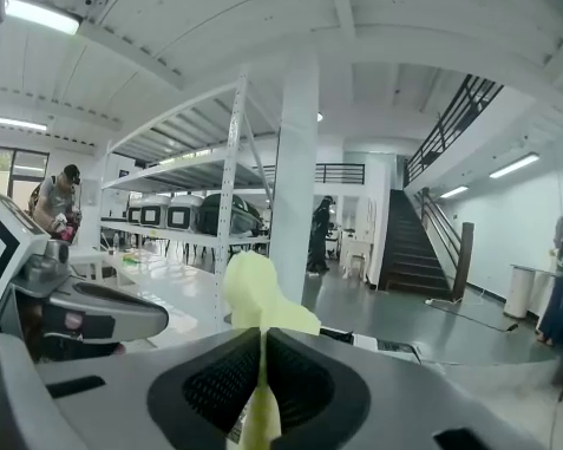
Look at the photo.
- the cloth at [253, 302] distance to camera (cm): 11.6
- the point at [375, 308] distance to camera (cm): 212.4
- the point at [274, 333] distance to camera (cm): 9.2
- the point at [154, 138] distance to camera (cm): 133.8
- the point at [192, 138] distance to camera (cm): 144.1
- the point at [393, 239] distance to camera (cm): 275.2
